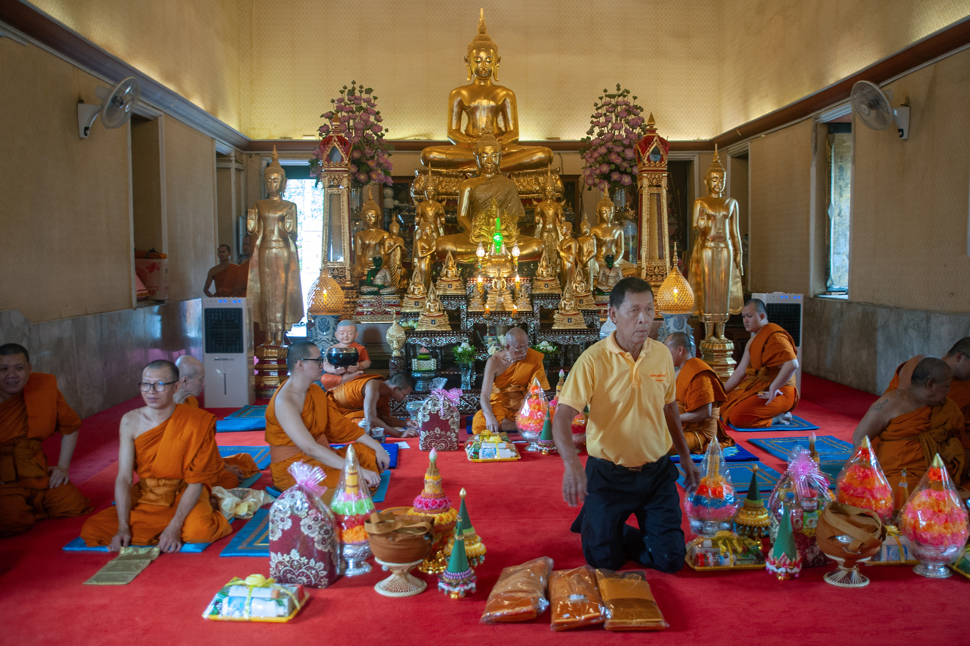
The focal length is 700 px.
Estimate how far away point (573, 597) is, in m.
2.685
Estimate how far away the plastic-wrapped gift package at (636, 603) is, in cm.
266.4
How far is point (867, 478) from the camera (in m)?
3.227
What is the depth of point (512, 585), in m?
2.727
